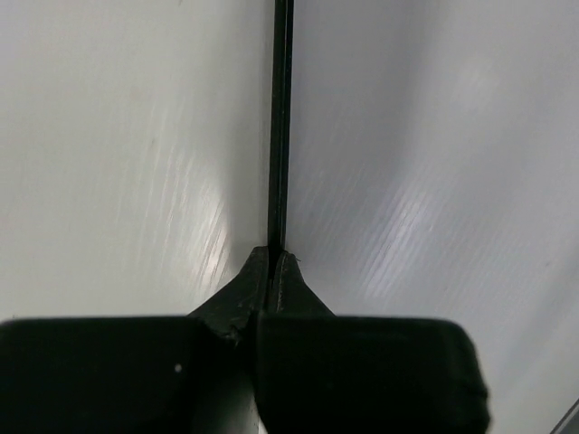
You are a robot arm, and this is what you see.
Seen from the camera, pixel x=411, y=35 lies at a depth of 126 mm.
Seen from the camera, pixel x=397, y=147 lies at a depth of 140 mm.
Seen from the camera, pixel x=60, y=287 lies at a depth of 159 mm.
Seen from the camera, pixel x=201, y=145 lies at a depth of 138 mm.
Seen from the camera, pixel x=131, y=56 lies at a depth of 127 mm.
